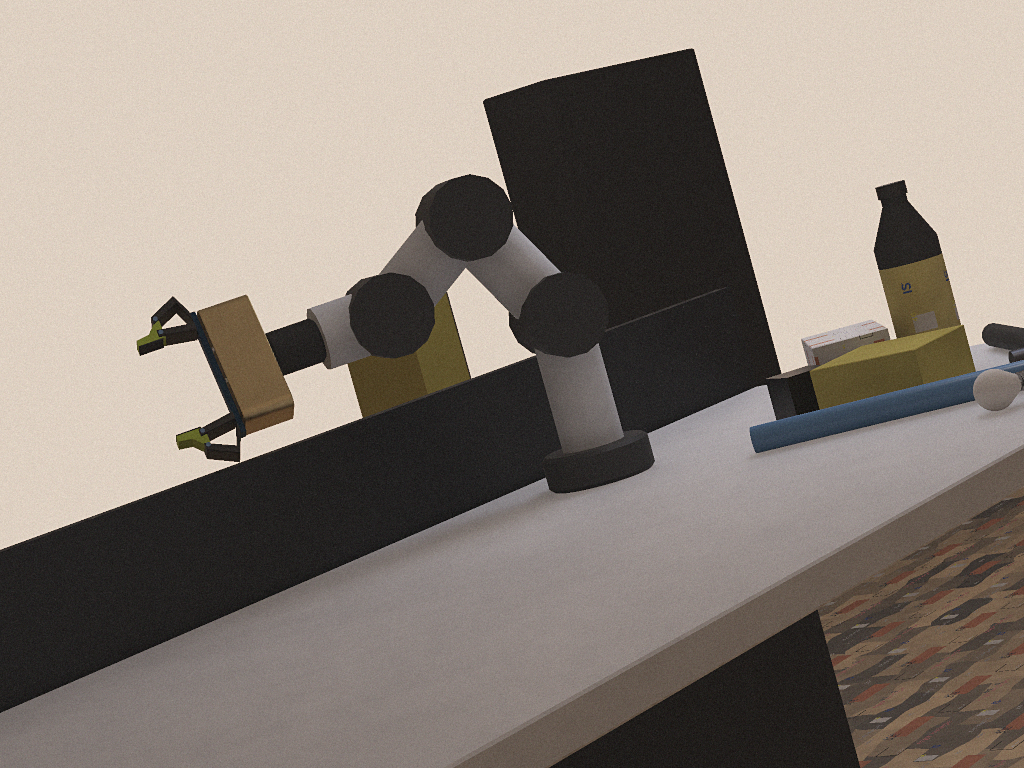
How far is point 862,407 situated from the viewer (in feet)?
6.725

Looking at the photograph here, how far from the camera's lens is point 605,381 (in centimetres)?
219.4

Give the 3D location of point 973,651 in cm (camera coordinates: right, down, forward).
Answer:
(78.9, 45.7, 390.1)

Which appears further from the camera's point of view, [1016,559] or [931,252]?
[1016,559]

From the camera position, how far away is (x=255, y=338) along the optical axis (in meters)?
2.141

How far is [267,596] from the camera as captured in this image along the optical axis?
2054 mm

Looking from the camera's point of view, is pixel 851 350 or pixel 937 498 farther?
pixel 851 350

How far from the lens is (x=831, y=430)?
6.756 ft

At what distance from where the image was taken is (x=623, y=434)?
2205 millimetres

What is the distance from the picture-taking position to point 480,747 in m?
1.243

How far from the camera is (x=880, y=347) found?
2.186m

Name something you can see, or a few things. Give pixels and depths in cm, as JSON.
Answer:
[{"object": "box", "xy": [893, 366], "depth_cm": 210.5}, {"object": "bottle", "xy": [912, 267], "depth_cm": 224.6}]

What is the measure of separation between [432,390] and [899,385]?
1280 millimetres

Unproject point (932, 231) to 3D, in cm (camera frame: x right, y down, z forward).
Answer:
(41.6, -15.1, 226.0)

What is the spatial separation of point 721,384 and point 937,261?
1.384 feet

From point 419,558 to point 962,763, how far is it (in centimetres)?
150.4

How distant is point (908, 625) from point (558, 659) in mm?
2908
